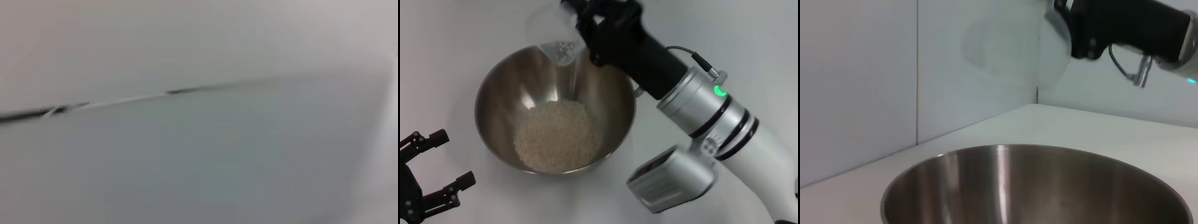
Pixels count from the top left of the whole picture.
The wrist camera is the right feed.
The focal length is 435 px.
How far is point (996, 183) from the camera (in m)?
0.409
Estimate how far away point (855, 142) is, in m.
0.599
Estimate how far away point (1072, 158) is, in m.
0.409
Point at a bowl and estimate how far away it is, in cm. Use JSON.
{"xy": [1037, 182], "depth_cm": 41.1}
